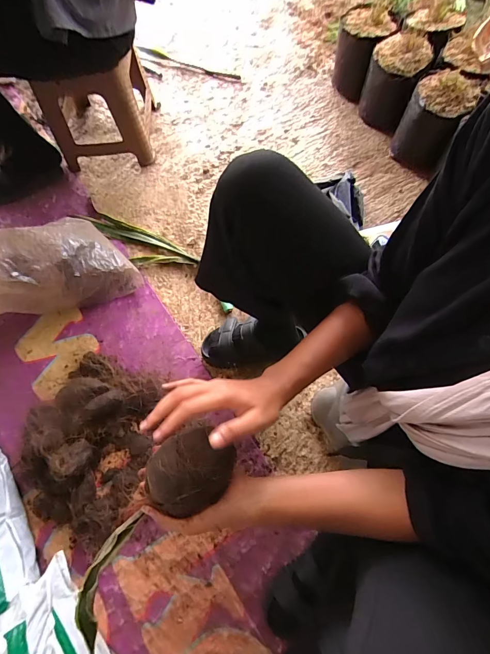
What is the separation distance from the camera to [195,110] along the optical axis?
1.059 metres

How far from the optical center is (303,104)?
1046 millimetres

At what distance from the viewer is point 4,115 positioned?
843 mm

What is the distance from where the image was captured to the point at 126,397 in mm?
704

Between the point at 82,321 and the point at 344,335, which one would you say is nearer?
the point at 344,335

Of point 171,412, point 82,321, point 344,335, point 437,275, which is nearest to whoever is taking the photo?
point 437,275

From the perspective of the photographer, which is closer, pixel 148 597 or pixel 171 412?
pixel 171 412

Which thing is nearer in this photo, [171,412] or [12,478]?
[171,412]

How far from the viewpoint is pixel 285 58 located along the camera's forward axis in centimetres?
110.6

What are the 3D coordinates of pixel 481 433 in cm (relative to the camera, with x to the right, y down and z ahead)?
(17.7, 8.0, 25.3)

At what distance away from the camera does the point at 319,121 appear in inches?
40.19

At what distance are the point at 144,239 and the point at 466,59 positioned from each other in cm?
90.6

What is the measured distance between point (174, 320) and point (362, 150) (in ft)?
2.371

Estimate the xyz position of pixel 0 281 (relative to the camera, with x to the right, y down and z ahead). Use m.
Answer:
(-0.456, -0.084, 0.631)

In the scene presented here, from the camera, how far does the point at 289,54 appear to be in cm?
111.5

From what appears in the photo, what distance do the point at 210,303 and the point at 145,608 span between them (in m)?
0.617

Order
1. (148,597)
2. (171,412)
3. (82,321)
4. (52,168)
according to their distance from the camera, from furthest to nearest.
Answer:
1. (52,168)
2. (82,321)
3. (148,597)
4. (171,412)

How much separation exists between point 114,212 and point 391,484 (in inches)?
35.71

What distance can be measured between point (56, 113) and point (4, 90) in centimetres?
48.6

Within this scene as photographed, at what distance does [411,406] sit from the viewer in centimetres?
31.4

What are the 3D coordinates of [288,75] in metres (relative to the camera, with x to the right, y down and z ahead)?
(0.137, -0.798, 1.094)

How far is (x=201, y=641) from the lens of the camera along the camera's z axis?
581mm

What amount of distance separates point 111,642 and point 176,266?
761 mm
